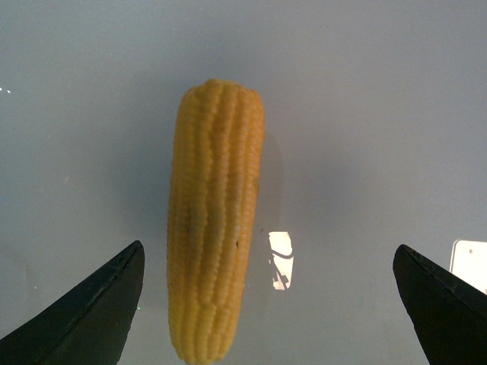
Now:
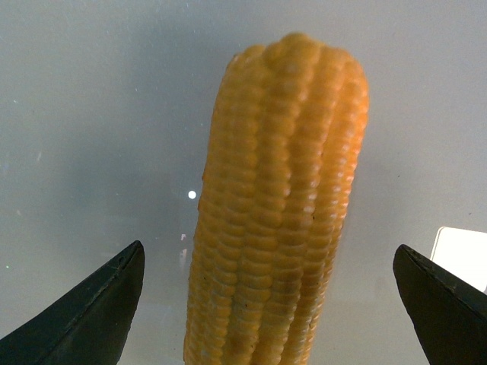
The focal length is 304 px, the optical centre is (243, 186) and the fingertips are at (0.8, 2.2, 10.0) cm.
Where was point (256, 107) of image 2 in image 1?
[192, 119]
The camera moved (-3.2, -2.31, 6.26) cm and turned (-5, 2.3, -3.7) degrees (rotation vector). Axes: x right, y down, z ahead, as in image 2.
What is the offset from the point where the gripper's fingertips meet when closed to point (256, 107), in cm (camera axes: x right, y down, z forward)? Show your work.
Same point in image 1: (192, 119)
Lens distortion: small
With the camera's turn undone = (192, 119) rotated by (5, -2.3, 3.7) degrees = (183, 86)
Disparity in x = 183 - 256 = -73 px
Pixels from centre = 183 - 243 = -60 px
Depth = (focal length * move right - pixels from centre * move ahead) / disparity = (304 * (-3.2) - (-60) * 6.26) / (-73) = (-972.8 - (-375.6)) / (-73) = -597.2 / (-73) = 8.2 cm
Right of the camera = (x - centre x) * depth / focal length = (256 - 243) * 8.2 / 304 = 0.4 cm
Down from the camera = (y - centre y) * depth / focal length = (107 - 186) * 8.2 / 304 = -2.1 cm
Offset = (right, down, depth) - fingertips = (0.4, -2.1, 8.2) - (0.8, 2.2, 10.0) = (-0.4, -4.3, -1.8) cm
Between the fingers? no
